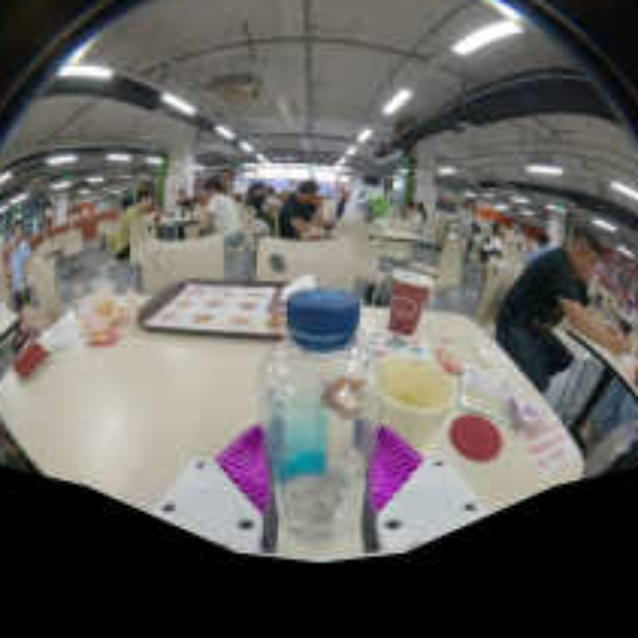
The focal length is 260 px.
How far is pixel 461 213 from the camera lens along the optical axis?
19.528ft

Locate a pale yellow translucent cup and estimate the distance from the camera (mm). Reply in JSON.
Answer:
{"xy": [418, 388], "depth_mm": 290}

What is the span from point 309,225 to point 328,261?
1.800 meters

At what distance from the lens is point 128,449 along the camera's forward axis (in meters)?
0.227

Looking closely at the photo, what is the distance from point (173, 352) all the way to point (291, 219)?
2439 millimetres

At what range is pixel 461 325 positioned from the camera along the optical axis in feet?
2.067

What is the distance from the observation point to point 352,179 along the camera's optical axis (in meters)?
7.166

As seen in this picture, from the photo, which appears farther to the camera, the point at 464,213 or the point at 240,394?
the point at 464,213

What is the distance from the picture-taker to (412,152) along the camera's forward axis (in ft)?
18.235

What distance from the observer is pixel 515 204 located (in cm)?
574.0

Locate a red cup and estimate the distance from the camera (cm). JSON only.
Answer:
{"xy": [409, 300], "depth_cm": 51.2}

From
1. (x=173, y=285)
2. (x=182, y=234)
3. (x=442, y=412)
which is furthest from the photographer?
(x=182, y=234)

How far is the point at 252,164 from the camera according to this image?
6698mm

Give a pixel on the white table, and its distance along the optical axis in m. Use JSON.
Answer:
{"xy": [134, 409], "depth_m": 0.287}

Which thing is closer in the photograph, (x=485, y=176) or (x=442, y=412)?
(x=442, y=412)

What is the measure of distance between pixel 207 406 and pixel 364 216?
2.406 metres

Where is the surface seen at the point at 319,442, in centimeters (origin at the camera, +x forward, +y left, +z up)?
(9.3, 0.0, -4.7)

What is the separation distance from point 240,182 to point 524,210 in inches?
342.91

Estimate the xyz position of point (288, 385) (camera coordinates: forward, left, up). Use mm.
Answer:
(92, 11, -24)

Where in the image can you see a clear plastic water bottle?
(319, 439)

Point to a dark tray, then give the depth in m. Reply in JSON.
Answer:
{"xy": [219, 306], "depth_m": 0.592}

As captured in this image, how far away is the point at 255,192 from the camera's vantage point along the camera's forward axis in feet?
11.719
